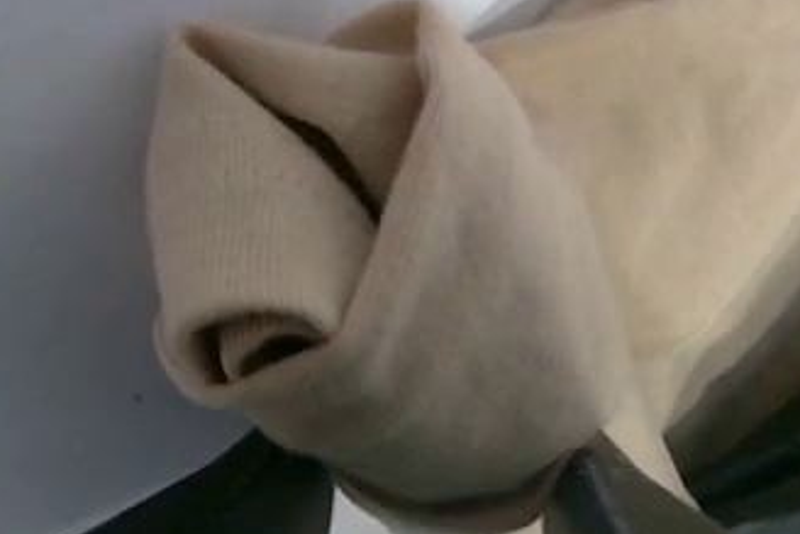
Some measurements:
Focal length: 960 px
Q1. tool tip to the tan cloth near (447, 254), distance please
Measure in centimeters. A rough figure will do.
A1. I'd put it at 5cm.

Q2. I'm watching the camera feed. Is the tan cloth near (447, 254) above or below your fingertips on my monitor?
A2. In the picture, the tan cloth near (447, 254) is above the fingertips.

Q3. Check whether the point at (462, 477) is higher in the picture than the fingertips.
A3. No.

